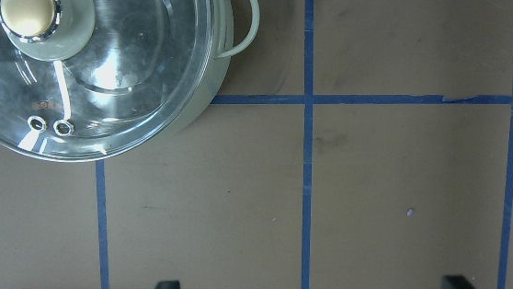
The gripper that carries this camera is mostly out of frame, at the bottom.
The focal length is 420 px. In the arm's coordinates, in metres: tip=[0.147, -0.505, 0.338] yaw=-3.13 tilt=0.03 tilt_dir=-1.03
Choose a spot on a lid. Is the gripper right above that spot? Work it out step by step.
Lid: at (123, 61)
Where the gripper would land: (291, 159)
Error right in the image ≈ -0.152 m
Error up in the image ≈ 0.107 m
Image right, in the arm's axes = (cos(yaw), sin(yaw)) = (cos(-3.13), sin(-3.13)) = (-1.000, -0.012)
Image up, in the arm's axes = (-sin(yaw), cos(yaw)) = (0.012, -1.000)
Move = error right × image right + error up × image up = -0.152 × (-1.000, -0.012) + 0.107 × (0.012, -1.000) = (0.153, -0.105) m
Target = tip + move = (0.147, -0.505) + (0.153, -0.105) = (0.300, -0.610) m
Length of the move = √(0.153² + (-0.105)²) = 0.186 m
Lined up (within 0.02 m)? 0.186 ≥ 0.02, so no
